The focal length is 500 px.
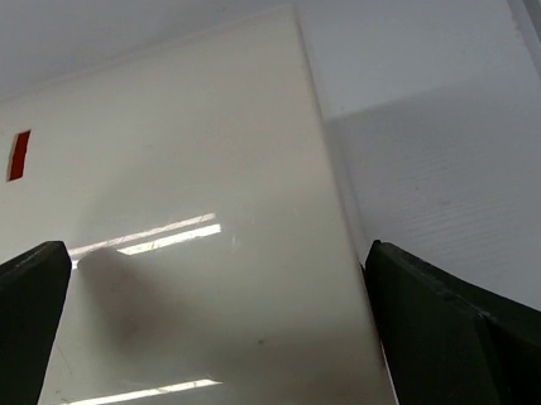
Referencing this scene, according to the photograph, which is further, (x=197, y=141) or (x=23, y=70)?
(x=23, y=70)

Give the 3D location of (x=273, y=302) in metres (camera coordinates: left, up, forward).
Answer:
(-0.001, -0.027, 0.137)

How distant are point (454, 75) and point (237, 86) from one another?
0.26 meters

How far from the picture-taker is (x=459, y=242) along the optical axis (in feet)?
1.19

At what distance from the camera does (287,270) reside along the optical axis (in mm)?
137

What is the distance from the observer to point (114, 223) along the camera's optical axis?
14.6 centimetres

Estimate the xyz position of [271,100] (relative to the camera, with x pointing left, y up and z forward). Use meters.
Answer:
(0.000, 0.031, 0.150)

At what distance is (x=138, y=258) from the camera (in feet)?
0.47

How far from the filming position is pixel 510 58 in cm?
36.4

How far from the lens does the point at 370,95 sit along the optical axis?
382 mm

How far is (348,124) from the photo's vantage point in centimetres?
38.4

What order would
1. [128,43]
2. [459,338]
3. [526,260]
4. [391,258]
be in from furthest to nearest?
[128,43]
[526,260]
[391,258]
[459,338]

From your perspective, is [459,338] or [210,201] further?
[210,201]

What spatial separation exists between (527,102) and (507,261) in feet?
0.36

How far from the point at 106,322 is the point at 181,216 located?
0.04 meters

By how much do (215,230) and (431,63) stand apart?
0.952 ft

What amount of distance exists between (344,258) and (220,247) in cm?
3.4

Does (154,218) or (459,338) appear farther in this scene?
(154,218)

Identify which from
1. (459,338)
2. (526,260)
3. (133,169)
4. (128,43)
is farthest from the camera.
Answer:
(128,43)

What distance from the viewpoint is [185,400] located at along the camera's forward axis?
0.450 feet

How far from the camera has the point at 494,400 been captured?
0.08m

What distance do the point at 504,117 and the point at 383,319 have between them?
0.28 meters

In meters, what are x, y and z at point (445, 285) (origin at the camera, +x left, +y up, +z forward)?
(-0.036, -0.017, 0.108)
